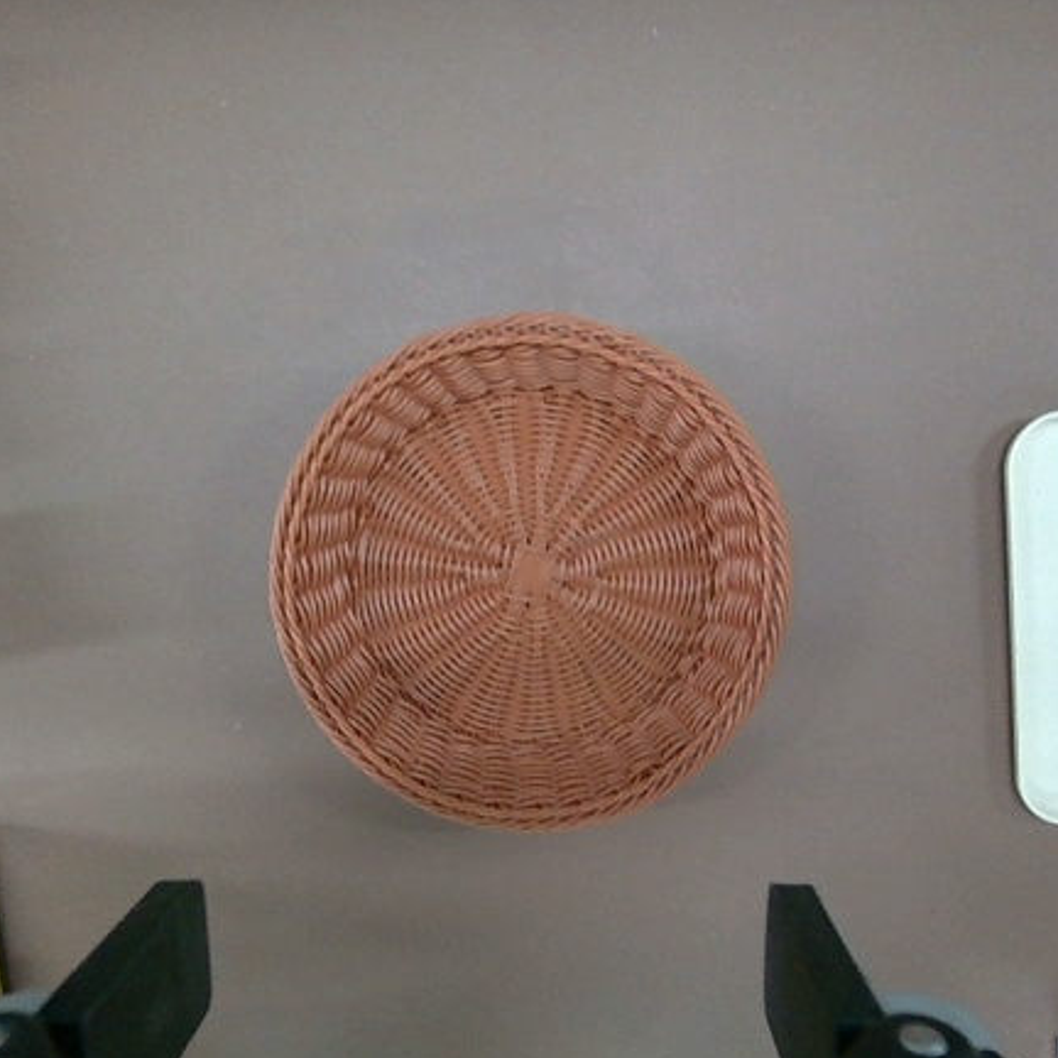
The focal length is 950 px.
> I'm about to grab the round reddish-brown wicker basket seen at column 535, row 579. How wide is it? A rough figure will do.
29 cm
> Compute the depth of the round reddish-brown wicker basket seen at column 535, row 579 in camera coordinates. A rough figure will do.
58 cm
